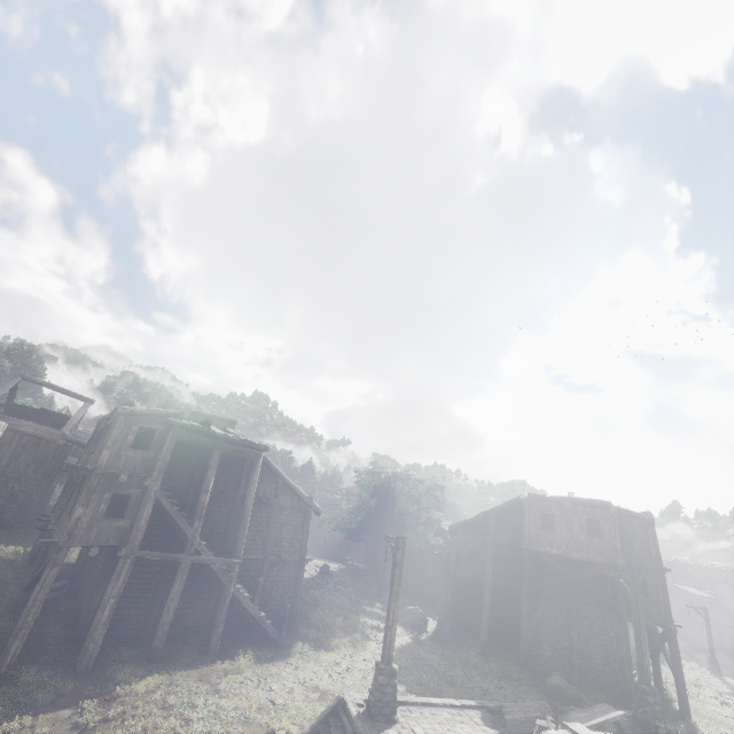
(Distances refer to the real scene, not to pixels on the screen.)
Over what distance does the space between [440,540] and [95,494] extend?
27054 millimetres

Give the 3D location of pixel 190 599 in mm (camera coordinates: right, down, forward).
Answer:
(-8597, 11341, 17922)

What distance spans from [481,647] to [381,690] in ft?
50.6

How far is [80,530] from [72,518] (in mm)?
546

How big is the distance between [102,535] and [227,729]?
8.39 meters

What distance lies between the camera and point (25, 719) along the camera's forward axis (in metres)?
10.7

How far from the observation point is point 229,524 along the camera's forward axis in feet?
64.8

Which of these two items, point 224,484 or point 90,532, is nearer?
point 90,532

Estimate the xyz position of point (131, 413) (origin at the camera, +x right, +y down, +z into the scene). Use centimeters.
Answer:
(-1037, 204, 1614)

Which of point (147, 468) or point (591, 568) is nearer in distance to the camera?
point (147, 468)

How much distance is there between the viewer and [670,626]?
19.7 m

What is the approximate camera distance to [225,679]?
46.5ft

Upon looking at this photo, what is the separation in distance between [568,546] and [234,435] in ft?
64.6

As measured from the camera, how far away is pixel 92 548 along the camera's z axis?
1402 centimetres

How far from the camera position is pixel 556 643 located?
21.0 m

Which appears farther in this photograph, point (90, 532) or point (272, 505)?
point (272, 505)

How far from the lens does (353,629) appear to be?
2169 centimetres

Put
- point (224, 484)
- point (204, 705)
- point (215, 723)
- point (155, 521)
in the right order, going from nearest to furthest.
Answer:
point (215, 723), point (204, 705), point (155, 521), point (224, 484)

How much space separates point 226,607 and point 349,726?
9.08m

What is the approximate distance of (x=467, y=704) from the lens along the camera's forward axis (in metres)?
12.1

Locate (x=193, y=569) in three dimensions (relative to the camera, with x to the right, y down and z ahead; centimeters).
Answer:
(-864, 1007, 1825)

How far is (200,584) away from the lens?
18.3 meters

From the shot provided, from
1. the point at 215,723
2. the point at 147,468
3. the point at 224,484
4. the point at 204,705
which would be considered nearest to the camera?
the point at 215,723
